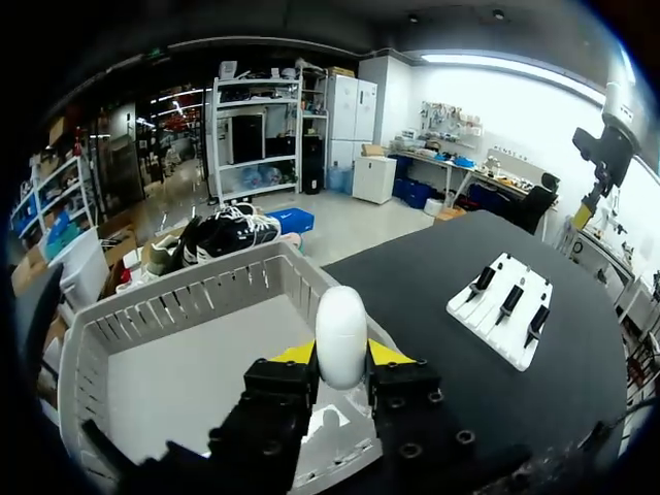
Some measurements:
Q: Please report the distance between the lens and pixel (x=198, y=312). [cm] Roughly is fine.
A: approx. 23 centimetres
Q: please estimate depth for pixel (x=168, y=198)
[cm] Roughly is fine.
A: approx. 287 centimetres
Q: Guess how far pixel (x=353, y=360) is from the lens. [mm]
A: approx. 96 millimetres
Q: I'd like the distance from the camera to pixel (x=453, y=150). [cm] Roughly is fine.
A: approx. 281 centimetres
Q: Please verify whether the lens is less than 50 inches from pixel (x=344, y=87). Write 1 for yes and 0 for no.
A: 0
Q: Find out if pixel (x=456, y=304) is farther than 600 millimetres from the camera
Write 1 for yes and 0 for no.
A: 0
